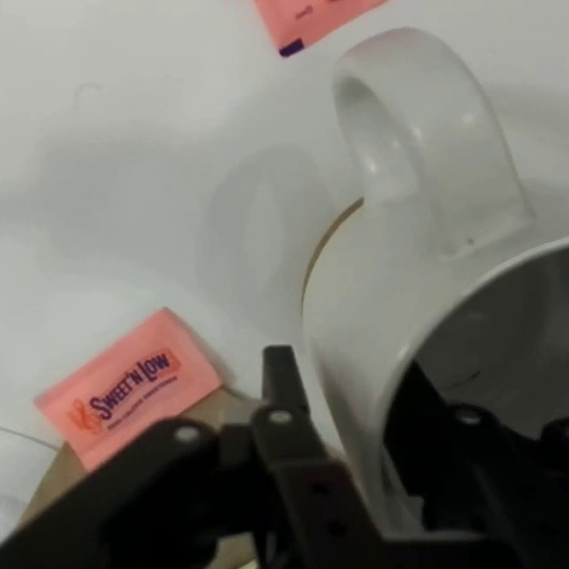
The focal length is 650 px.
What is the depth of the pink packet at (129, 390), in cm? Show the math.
Real size ≈ 6.4 cm
Endpoints: (63, 439), (199, 341)
Size in pixels = √((199 - 63)² + (439 - 341)²) = 168 px
Depth = focal length × real size / size in pixels = 650 × 6.4 / 168 = 24.8 cm
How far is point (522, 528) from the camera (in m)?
0.09
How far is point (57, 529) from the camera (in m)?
0.09
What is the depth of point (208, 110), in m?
0.21
